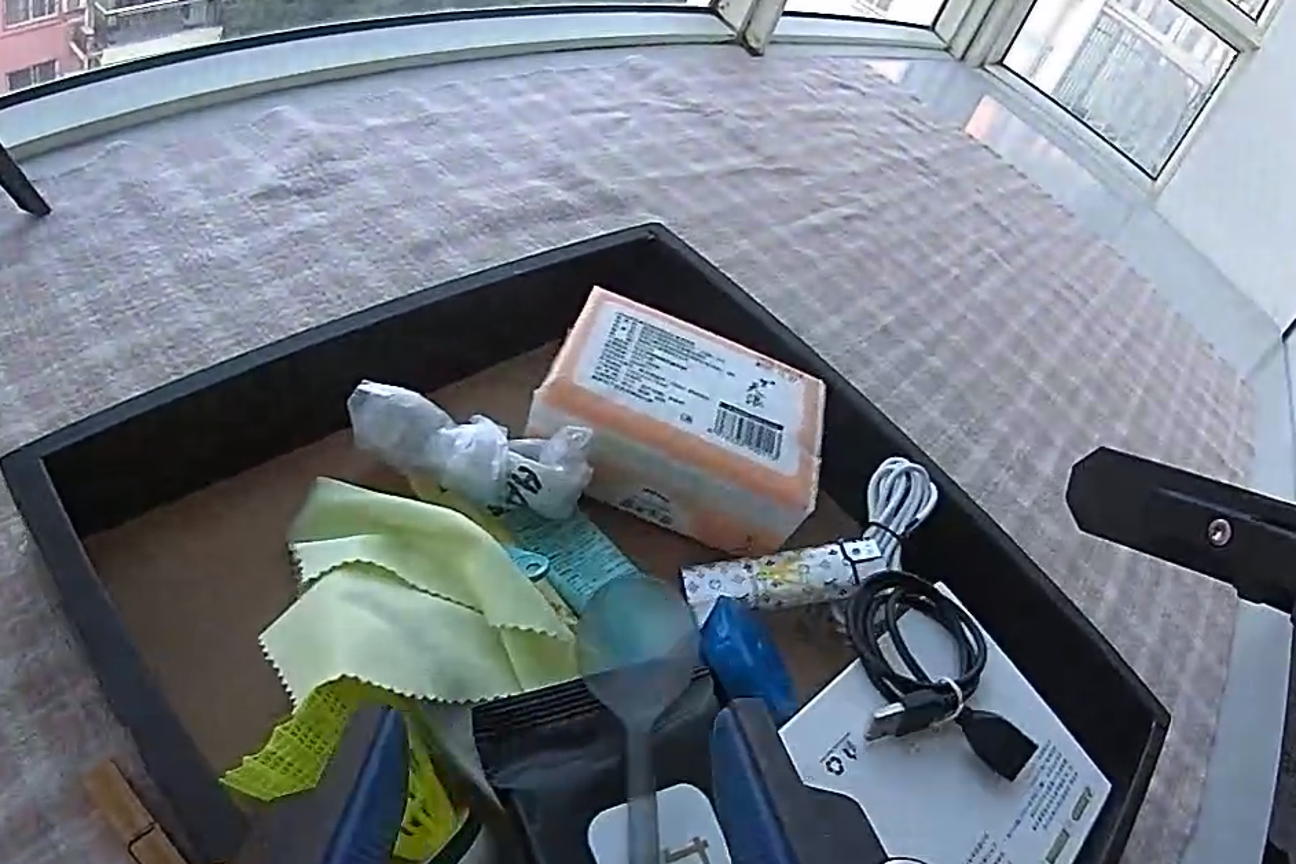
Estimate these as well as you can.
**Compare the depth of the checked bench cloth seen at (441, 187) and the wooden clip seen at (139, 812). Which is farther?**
The checked bench cloth.

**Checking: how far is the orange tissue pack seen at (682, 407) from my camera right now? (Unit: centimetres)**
32.0cm.

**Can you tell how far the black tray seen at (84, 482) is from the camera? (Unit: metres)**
0.252m.

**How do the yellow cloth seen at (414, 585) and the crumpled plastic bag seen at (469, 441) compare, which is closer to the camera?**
The yellow cloth.

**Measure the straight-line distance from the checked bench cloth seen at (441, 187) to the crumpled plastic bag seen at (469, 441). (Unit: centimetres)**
24.1cm.

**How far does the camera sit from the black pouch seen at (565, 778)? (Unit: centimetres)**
22.1cm.

